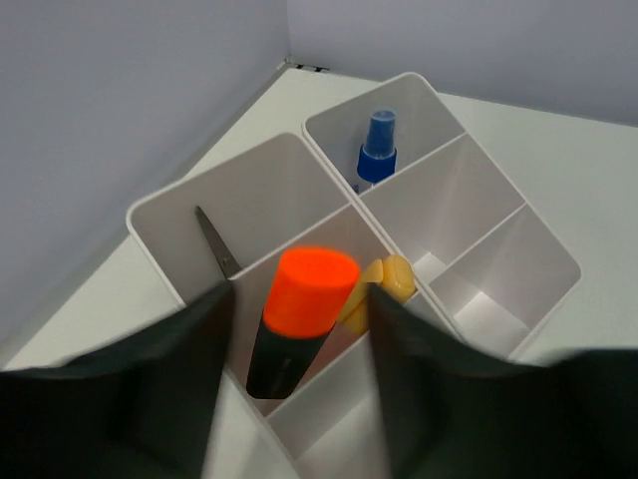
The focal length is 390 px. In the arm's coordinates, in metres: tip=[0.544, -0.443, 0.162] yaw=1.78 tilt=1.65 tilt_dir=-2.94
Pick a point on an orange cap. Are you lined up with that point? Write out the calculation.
Orange cap: at (307, 290)
Where the gripper would land if lowered vertically: (300, 290)
Gap right in the image ~ 0.005 m
Gap up in the image ~ -0.021 m
Image right, in the arm's axes = (cos(yaw), sin(yaw)) = (cos(1.78), sin(1.78)) = (-0.208, 0.978)
Image up, in the arm's axes = (-sin(yaw), cos(yaw)) = (-0.978, -0.208)
Move = gap right * image right + gap up * image up = 0.005 * (-0.208, 0.978) + (-0.021) * (-0.978, -0.208) = (0.019, 0.009) m
Goal = tip + move = (0.544, -0.443) + (0.019, 0.009) = (0.563, -0.434) m
Length of the move = sqrt(0.019**2 + 0.009**2) = 0.021 m
Lined up (within 0.02 m)? 0.021 >= 0.02, so no
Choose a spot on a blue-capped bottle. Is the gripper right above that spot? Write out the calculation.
Blue-capped bottle: at (377, 150)
Where the gripper would land if lowered vertically: (300, 290)
Gap right in the image ~ 0.041 m
Gap up in the image ~ 0.101 m
Image right, in the arm's axes = (cos(yaw), sin(yaw)) = (cos(1.78), sin(1.78)) = (-0.208, 0.978)
Image up, in the arm's axes = (-sin(yaw), cos(yaw)) = (-0.978, -0.208)
Move = gap right * image right + gap up * image up = 0.041 * (-0.208, 0.978) + 0.101 * (-0.978, -0.208) = (-0.107, 0.019) m
Goal = tip + move = (0.544, -0.443) + (-0.107, 0.019) = (0.437, -0.424) m
Length of the move = sqrt((-0.107)**2 + 0.019**2) = 0.109 m
Lined up (within 0.02 m)? 0.109 >= 0.02, so no
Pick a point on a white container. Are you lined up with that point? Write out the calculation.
White container: at (235, 183)
Where the gripper would land if lowered vertically: (300, 290)
Gap right in the image ~ -0.035 m
Gap up in the image ~ 0.070 m
Image right, in the arm's axes = (cos(yaw), sin(yaw)) = (cos(1.78), sin(1.78)) = (-0.208, 0.978)
Image up, in the arm's axes = (-sin(yaw), cos(yaw)) = (-0.978, -0.208)
Move = gap right * image right + gap up * image up = -0.035 * (-0.208, 0.978) + 0.070 * (-0.978, -0.208) = (-0.061, -0.049) m
Goal = tip + move = (0.544, -0.443) + (-0.061, -0.049) = (0.483, -0.492) m
Length of the move = sqrt((-0.061)**2 + (-0.049)**2) = 0.078 m
Lined up (within 0.02 m)? 0.078 >= 0.02, so no
